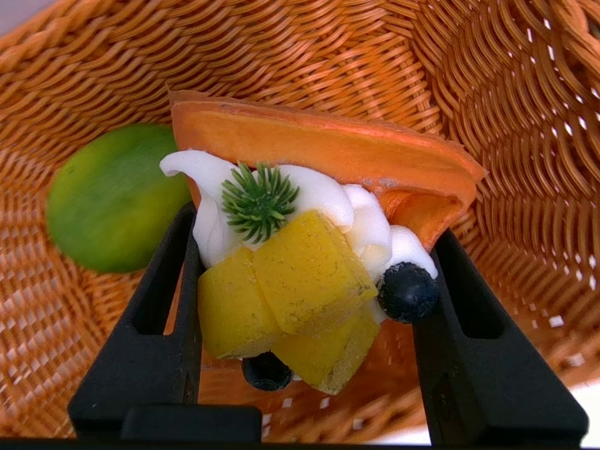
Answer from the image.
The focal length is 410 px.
- Estimate the distance between the camera and the fruit crepe at (312,188). (in cm) Answer in JSON.
- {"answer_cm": 9.5}
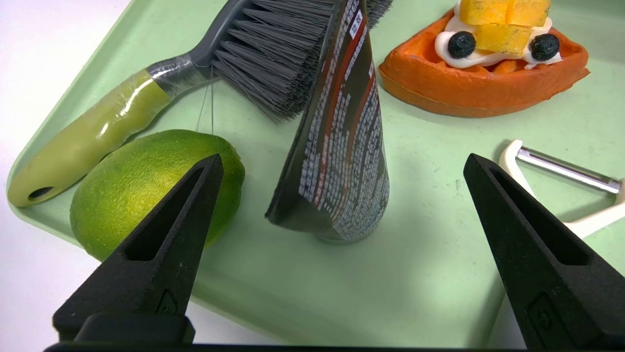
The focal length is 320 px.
- Estimate the distance between the camera and the orange waffle toy at (483,73). (in cm) Answer in JSON.
- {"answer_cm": 16.6}
